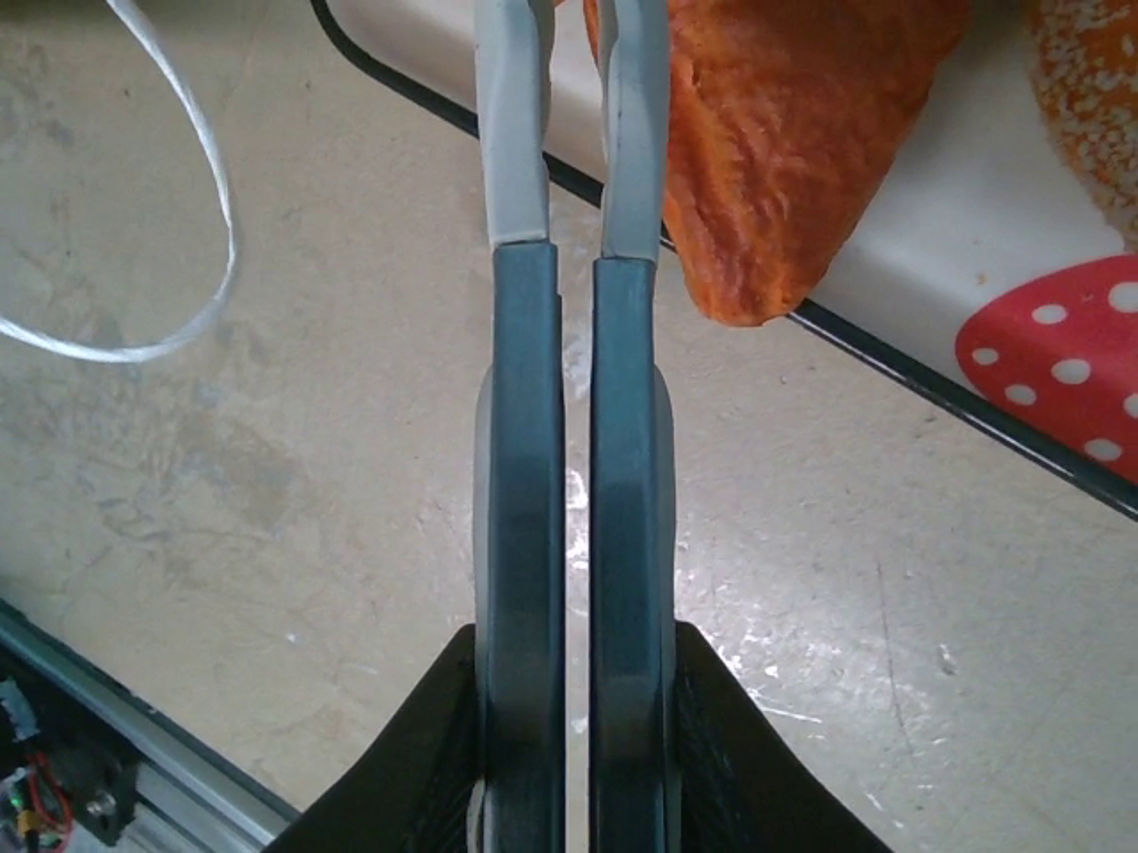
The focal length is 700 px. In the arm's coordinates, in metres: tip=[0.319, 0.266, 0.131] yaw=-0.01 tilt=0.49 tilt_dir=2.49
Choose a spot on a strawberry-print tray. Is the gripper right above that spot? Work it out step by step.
Strawberry-print tray: pixel (982, 285)
Spot straight below the gripper: (579, 659)
Error right in the image: about 0.057 m
Error up in the image: about 0.049 m
Image right, in the arm's axes = (cos(yaw), sin(yaw)) = (cos(-0.01), sin(-0.01)) = (1.000, -0.010)
Image up, in the arm's axes = (-sin(yaw), cos(yaw)) = (0.010, 1.000)
Move = error right * image right + error up * image up = 0.057 * (1.000, -0.010) + 0.049 * (0.010, 1.000) = (0.057, 0.048) m
New position = tip + move = (0.319, 0.266) + (0.057, 0.048) = (0.376, 0.314) m
Length of the move = sqrt(0.057^2 + 0.048^2) = 0.075 m
Lined up (within 0.02 m)? 0.075 >= 0.02, so no
